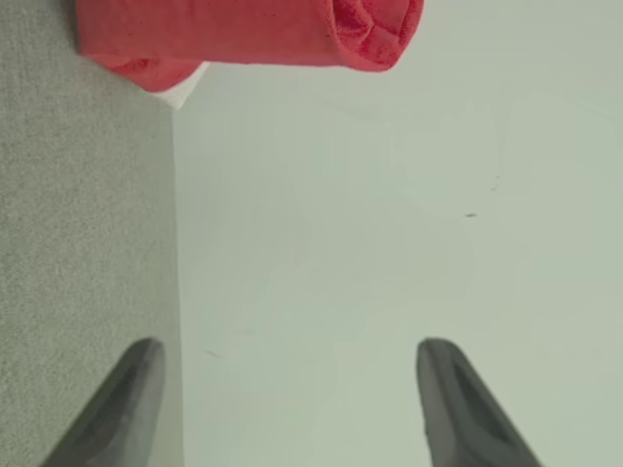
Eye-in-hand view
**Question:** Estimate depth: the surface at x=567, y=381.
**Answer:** around 643 mm

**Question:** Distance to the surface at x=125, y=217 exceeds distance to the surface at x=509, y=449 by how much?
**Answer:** around 217 mm

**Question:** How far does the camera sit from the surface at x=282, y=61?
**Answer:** around 216 mm

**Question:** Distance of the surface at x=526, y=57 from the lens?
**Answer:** around 527 mm

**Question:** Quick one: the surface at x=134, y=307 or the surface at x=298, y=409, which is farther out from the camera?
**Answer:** the surface at x=298, y=409

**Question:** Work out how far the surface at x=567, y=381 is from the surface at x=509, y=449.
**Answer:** around 624 mm

